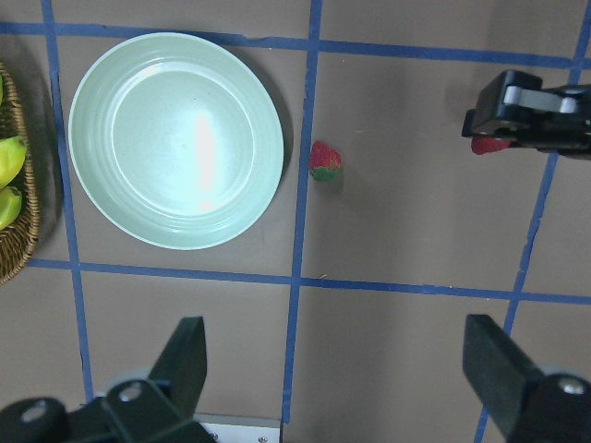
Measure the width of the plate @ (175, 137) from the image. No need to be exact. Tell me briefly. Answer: Something like 20cm.
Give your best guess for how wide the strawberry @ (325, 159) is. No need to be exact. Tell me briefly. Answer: 3cm, roughly.
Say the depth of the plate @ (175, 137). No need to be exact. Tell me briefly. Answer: 41cm or so.
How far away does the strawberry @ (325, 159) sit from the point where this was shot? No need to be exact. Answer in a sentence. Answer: The camera is 39cm from the strawberry @ (325, 159).
